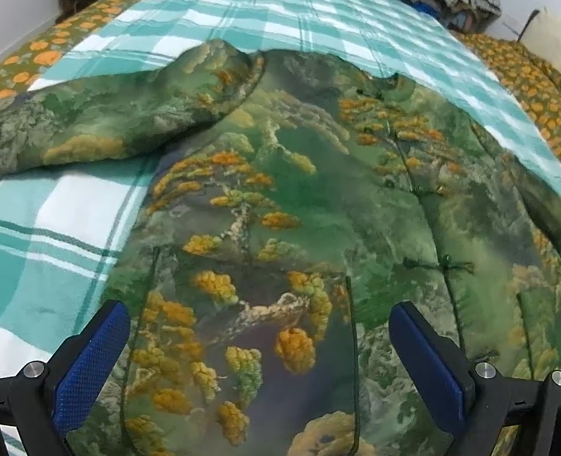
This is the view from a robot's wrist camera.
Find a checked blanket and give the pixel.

x=8, y=253

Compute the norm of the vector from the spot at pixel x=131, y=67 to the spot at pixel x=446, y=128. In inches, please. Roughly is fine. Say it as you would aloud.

Nineteen inches

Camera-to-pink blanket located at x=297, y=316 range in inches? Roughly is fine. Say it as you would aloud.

Not in this picture

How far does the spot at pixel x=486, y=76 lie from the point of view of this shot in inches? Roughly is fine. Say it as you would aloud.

Thirty-three inches

